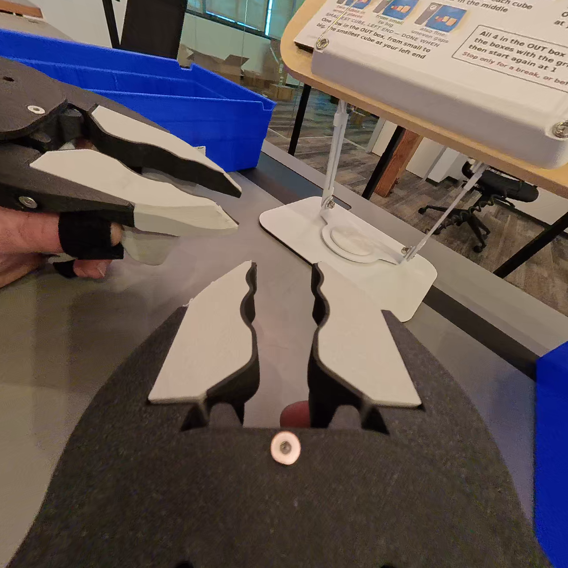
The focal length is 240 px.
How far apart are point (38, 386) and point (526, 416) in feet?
1.213

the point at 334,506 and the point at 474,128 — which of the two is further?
the point at 474,128

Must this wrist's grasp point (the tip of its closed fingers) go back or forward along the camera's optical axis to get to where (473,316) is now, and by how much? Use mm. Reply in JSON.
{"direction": "forward", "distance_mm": 147}

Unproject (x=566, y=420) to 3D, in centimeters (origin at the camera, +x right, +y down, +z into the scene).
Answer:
(21.3, 10.3, 18.0)

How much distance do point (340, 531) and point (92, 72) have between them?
0.543 metres

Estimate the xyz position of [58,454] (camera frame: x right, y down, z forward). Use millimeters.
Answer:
(-118, 89, 125)

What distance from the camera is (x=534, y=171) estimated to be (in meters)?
0.162

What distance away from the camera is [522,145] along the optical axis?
0.158 meters

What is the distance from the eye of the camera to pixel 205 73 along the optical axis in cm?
42.9

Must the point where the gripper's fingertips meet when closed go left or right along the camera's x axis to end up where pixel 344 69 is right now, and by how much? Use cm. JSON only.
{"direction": "right", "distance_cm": 5.2}

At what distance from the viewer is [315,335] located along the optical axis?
8.0 centimetres

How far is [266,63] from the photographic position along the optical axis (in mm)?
4923

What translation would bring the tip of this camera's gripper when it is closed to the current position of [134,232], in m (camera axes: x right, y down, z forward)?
(-0.087, -0.019, -0.005)

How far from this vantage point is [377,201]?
7.895 ft

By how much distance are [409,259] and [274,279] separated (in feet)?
0.684

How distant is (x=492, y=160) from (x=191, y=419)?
0.245 meters

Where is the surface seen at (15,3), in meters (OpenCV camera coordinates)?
(-1.158, -1.211, 1.028)

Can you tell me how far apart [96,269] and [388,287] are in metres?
0.283

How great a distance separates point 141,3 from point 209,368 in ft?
5.168

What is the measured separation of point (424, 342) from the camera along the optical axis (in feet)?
0.794

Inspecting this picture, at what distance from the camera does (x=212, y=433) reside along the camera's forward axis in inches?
2.02

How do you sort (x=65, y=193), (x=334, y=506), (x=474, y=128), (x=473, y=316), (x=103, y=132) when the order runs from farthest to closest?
(x=473, y=316), (x=474, y=128), (x=103, y=132), (x=65, y=193), (x=334, y=506)

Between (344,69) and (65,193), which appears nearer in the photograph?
(65,193)

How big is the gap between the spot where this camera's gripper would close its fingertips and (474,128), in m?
0.172

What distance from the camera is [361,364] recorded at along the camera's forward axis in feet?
0.234

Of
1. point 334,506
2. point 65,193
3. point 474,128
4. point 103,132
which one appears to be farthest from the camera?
point 474,128

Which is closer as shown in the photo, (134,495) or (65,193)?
(134,495)
